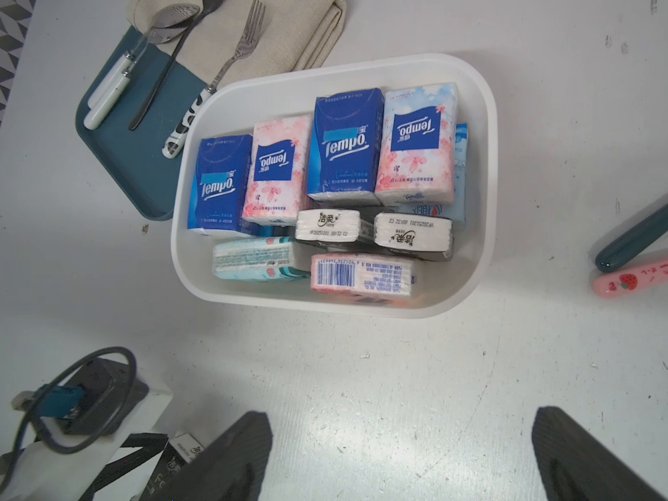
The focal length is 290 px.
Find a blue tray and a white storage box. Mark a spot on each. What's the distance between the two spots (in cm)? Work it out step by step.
Blue tray: pixel (127, 151), depth ≈ 34.1 cm
White storage box: pixel (251, 100), depth ≈ 24.4 cm
Offset across the image ≈ 18.9 cm
Depth offset = 34.1 - 24.4 = 9.7 cm
Distance = √(offset across the image² + depth offset²) = √(18.9² + 9.7²) = 21.2 cm
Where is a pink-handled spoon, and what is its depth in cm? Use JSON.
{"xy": [632, 279], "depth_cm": 19.7}
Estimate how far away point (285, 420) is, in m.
0.25
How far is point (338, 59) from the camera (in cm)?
29.1
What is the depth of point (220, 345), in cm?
27.5
